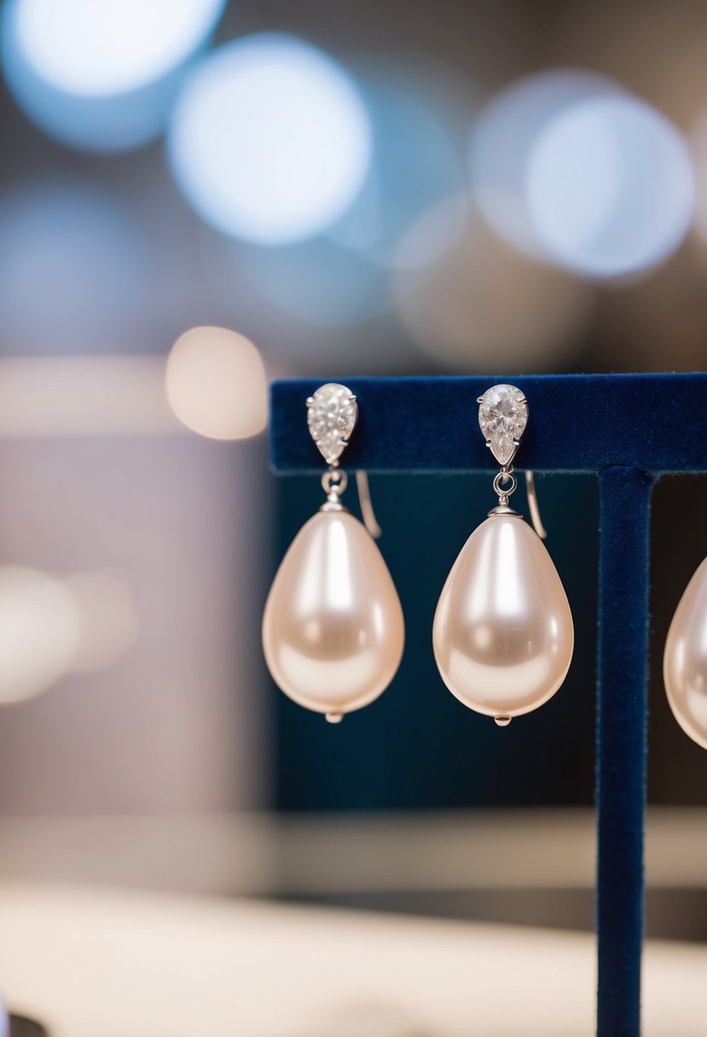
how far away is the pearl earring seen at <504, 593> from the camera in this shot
11.8 cm
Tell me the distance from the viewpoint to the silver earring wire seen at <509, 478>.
12.3 cm
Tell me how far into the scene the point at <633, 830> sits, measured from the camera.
12.4 cm
